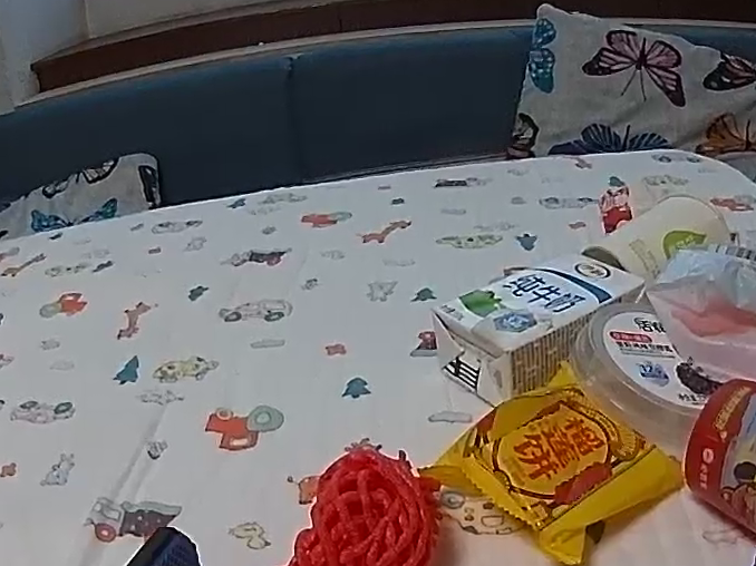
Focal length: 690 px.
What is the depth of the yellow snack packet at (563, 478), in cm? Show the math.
Actual size ≈ 6.8 cm
Edge pixels: (488, 412), (609, 518)
Size in pixels = √((609 − 488)² + (518 − 412)²) = 161 px
Depth = focal length × actual size / size in pixels = 690 × 6.8 / 161 = 29.1 cm
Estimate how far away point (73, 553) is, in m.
0.279
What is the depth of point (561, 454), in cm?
27.8
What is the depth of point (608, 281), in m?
0.384
